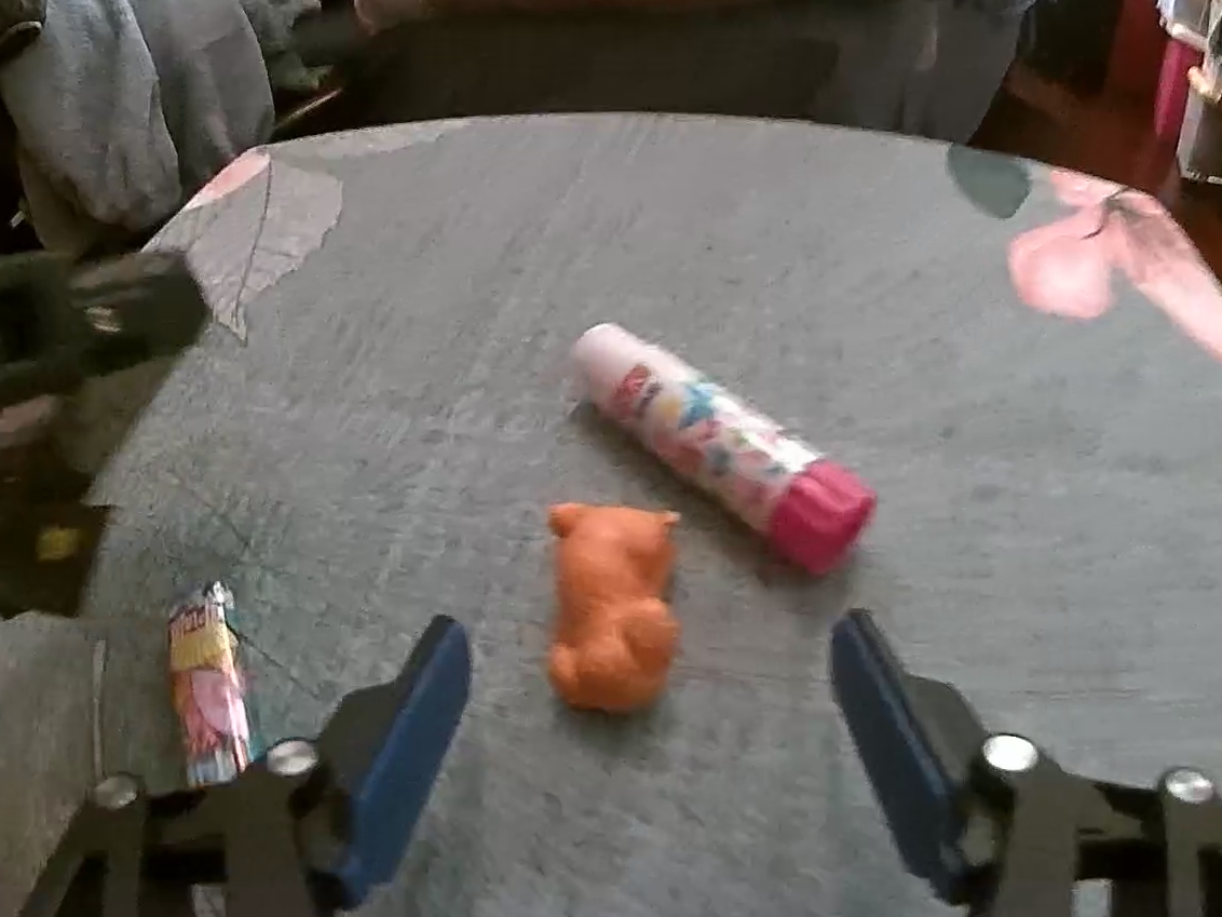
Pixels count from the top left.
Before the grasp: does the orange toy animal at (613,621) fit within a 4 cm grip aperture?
Yep

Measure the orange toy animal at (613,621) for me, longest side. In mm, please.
About 42 mm

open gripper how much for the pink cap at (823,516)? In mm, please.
About 18 mm

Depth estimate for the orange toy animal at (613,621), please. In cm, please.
About 12.2 cm

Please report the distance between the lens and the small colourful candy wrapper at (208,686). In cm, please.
About 12.1 cm

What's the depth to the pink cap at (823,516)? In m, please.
About 0.134 m

